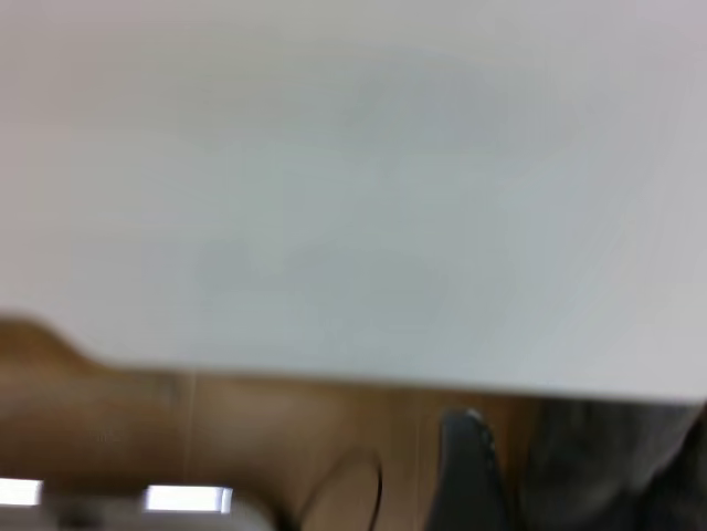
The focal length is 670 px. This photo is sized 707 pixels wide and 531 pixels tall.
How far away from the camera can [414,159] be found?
43.6cm

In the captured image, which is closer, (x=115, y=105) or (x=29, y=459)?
(x=115, y=105)

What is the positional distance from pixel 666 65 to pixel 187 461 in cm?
59.9

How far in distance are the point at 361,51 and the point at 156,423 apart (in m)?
0.486

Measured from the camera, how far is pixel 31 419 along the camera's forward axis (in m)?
0.733

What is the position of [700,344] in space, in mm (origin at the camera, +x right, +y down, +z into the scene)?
(229, 48, 439)

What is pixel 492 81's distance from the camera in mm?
444

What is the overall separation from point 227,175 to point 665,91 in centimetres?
29.6

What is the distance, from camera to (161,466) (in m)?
0.744

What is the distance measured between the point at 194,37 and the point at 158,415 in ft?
1.481

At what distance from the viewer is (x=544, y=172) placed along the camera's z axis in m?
0.442

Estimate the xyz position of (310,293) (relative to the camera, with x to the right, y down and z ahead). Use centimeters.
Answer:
(-2.3, 1.4, 42.3)

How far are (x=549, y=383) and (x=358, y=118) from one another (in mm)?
209

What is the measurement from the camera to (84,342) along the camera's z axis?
1.341 feet

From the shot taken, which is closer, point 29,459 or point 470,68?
point 470,68

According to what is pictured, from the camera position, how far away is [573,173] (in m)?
0.443

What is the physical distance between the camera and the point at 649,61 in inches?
17.85

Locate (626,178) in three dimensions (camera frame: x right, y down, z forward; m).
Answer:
(0.184, -0.061, 0.446)

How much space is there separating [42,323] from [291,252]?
155 mm

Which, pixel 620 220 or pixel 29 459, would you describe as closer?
pixel 620 220

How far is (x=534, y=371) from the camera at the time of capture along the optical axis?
0.429m
